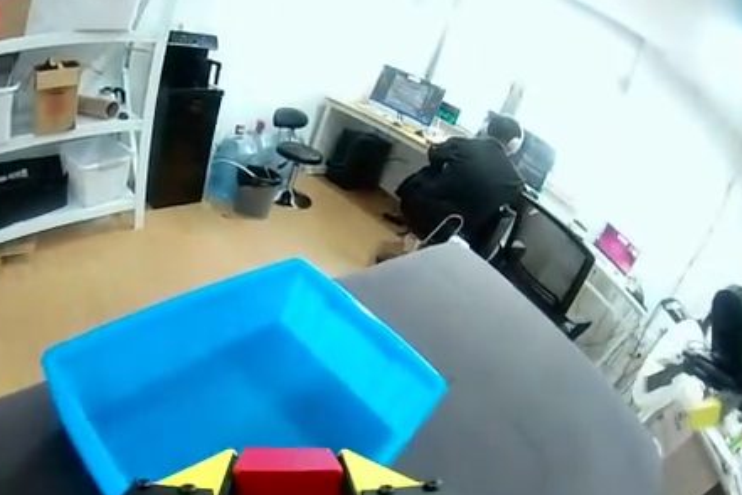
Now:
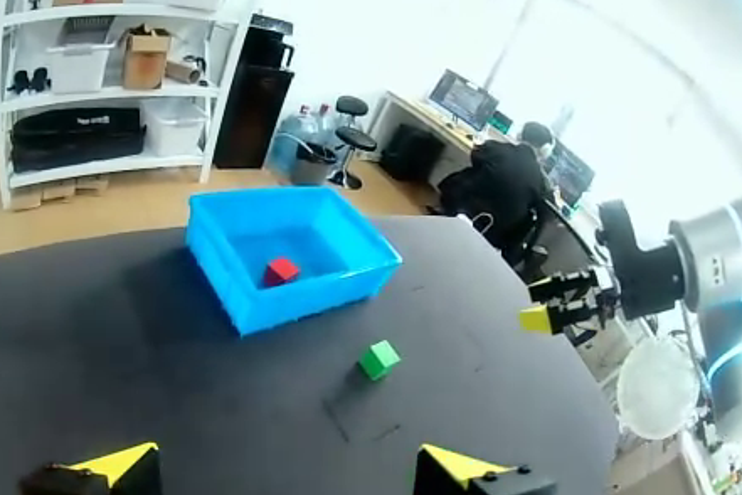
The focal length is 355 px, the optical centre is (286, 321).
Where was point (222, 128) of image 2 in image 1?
[152, 164]
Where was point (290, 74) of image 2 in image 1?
[219, 93]
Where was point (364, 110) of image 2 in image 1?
[303, 121]
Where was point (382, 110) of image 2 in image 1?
[323, 117]
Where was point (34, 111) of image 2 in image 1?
out of view
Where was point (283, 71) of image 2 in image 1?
[212, 90]
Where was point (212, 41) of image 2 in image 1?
[131, 67]
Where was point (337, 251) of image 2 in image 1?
[330, 368]
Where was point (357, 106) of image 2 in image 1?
[296, 118]
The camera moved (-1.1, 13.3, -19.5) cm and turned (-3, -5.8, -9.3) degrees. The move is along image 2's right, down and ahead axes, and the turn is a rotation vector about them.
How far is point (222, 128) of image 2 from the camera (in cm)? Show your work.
Same point in image 1: (152, 164)
Lens distortion: too large to triangulate
Depth by eye: about 179.0 cm
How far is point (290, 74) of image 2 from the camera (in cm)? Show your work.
Same point in image 1: (219, 93)
Lens distortion: too large to triangulate
Depth by eye: about 165.4 cm
